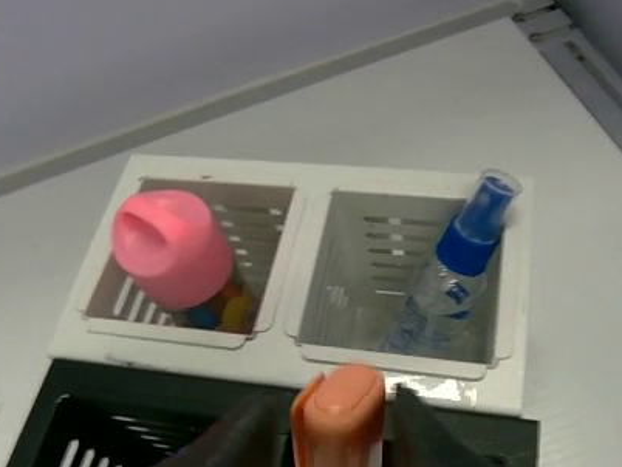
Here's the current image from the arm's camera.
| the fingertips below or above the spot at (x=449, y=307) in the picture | below |
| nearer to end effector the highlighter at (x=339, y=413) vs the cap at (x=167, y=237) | the highlighter |
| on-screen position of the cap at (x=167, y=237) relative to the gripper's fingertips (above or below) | above |
